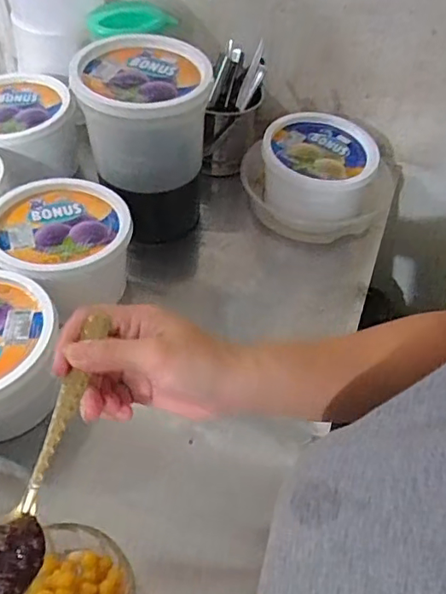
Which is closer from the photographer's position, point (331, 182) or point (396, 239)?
point (331, 182)

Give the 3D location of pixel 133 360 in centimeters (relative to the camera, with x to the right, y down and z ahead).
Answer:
(-5.5, 3.9, 33.4)

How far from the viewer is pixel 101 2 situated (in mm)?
937

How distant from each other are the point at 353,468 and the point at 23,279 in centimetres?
46.9

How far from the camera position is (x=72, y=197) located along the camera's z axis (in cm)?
73.2

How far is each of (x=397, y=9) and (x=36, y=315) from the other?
0.733 meters

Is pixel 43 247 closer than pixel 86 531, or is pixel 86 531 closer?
pixel 86 531

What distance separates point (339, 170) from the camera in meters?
0.817

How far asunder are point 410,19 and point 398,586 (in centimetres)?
88.0

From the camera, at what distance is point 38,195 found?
721 mm

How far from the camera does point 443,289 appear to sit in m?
1.192

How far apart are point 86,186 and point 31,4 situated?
1.182 ft

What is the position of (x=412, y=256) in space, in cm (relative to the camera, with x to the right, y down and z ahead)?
(41.7, -8.8, 118.1)

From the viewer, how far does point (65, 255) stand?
25.86 inches

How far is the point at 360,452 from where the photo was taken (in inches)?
10.58

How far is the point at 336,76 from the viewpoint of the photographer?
3.116 ft

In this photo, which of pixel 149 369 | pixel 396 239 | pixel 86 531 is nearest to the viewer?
pixel 149 369

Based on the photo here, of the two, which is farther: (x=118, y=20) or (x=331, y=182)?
(x=118, y=20)

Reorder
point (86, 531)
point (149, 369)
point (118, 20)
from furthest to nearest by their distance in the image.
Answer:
point (118, 20) > point (86, 531) > point (149, 369)

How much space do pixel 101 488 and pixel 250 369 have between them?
30.3 cm

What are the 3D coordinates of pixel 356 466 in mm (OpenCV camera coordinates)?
(66, 84, 263)

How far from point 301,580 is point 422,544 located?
5.8 centimetres

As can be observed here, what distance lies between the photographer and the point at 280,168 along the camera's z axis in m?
0.810
